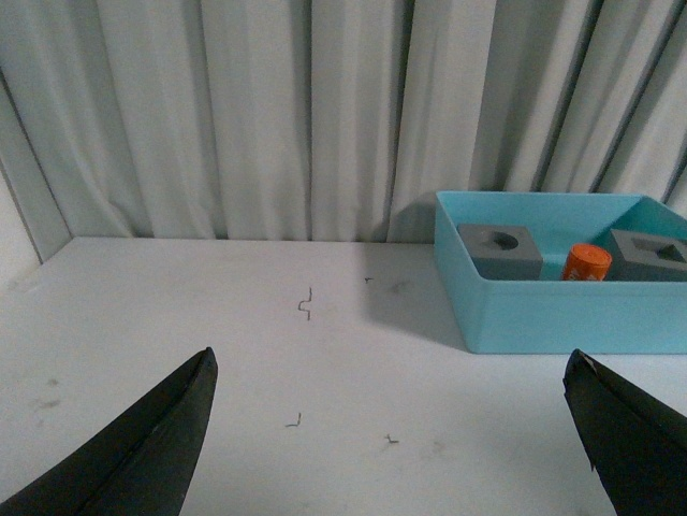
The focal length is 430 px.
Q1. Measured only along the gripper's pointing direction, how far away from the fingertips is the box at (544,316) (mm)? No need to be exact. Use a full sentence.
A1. In the gripper's forward direction, the gap from the tips to the box at (544,316) measures 277mm.

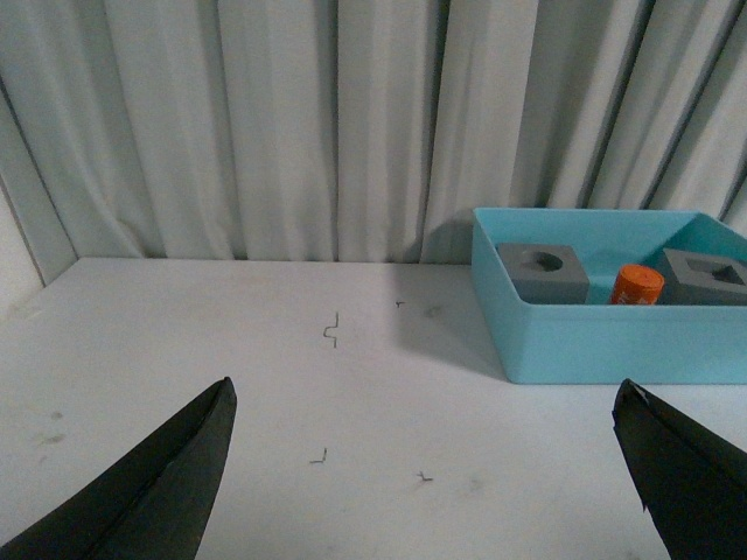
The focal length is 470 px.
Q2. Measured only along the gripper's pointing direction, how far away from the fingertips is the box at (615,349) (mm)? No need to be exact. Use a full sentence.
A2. In the gripper's forward direction, the gap from the tips to the box at (615,349) measures 278mm.

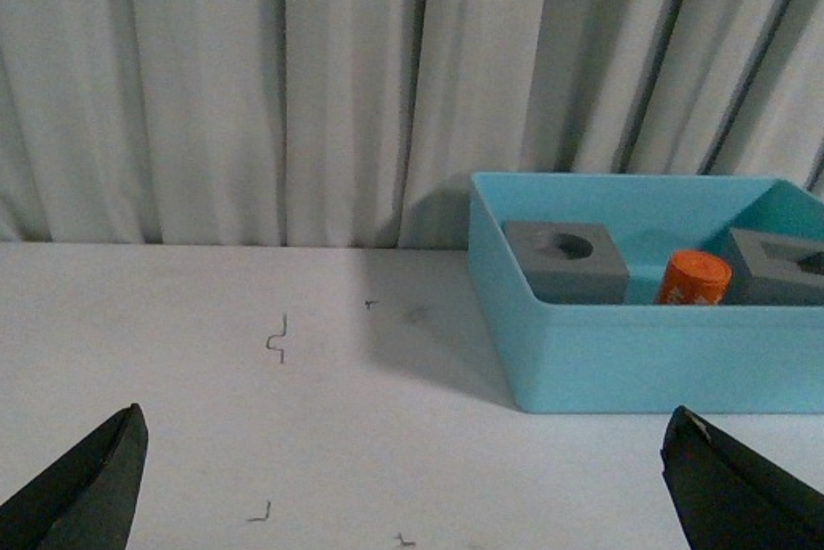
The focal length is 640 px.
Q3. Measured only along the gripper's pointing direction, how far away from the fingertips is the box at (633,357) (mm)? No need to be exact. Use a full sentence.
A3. In the gripper's forward direction, the gap from the tips to the box at (633,357) measures 278mm.

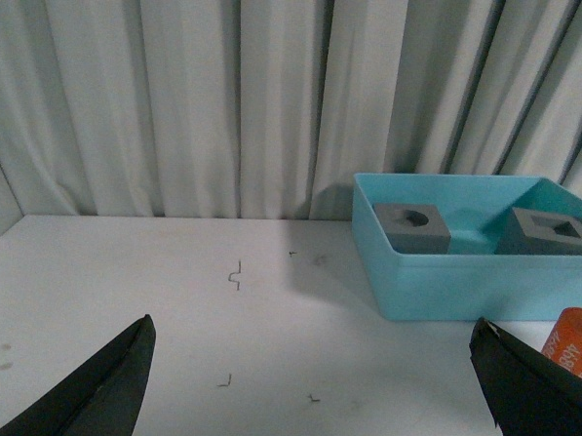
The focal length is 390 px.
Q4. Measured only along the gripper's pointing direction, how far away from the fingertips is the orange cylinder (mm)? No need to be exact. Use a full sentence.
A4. In the gripper's forward direction, the gap from the tips to the orange cylinder measures 191mm.

